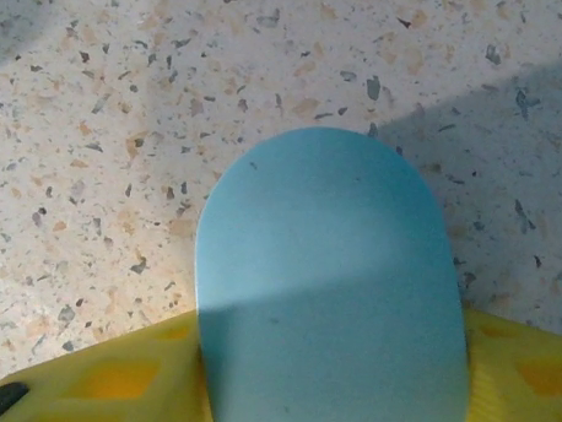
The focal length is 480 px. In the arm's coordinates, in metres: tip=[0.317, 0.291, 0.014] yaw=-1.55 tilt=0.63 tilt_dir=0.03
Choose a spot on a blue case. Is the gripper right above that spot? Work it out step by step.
Blue case: pixel (325, 272)
Going straight down, the gripper lands at: (332, 333)
Offset right in the image ≈ -0.001 m
Offset up in the image ≈ 0.013 m
Image right, in the arm's axes = (cos(yaw), sin(yaw)) = (cos(-1.55), sin(-1.55)) = (0.021, -1.000)
Image up, in the arm's axes = (-sin(yaw), cos(yaw)) = (1.000, 0.021)
Move = offset right * image right + offset up * image up = -0.001 * (0.021, -1.000) + 0.013 * (1.000, 0.021) = (0.013, 0.001) m
Goal = tip + move = (0.317, 0.291) + (0.013, 0.001) = (0.330, 0.292) m
Length of the move = sqrt(0.013^2 + 0.001^2) = 0.013 m
Lined up (within 0.02 m)? 0.013 < 0.02, so yes
